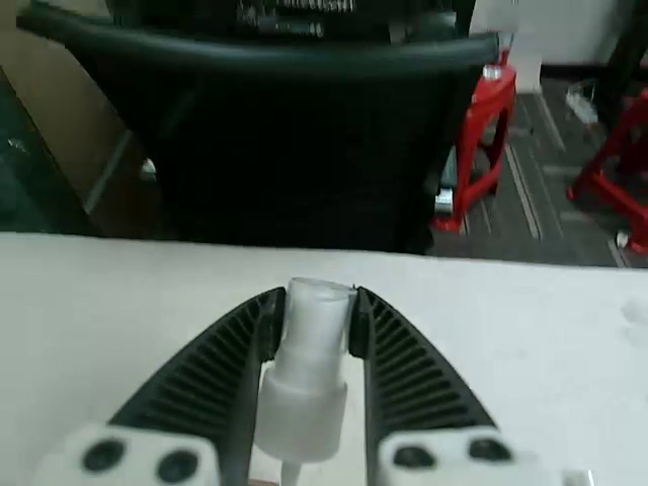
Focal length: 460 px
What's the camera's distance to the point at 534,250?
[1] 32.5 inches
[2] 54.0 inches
2
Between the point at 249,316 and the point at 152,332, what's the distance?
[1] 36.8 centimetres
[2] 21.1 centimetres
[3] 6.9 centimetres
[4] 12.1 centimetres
1
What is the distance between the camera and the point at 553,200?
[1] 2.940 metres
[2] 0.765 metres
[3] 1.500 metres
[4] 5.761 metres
3
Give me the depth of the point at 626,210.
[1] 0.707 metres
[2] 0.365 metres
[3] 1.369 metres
3
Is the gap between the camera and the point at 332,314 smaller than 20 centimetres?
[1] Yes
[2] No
1
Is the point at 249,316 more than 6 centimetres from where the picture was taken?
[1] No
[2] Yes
2
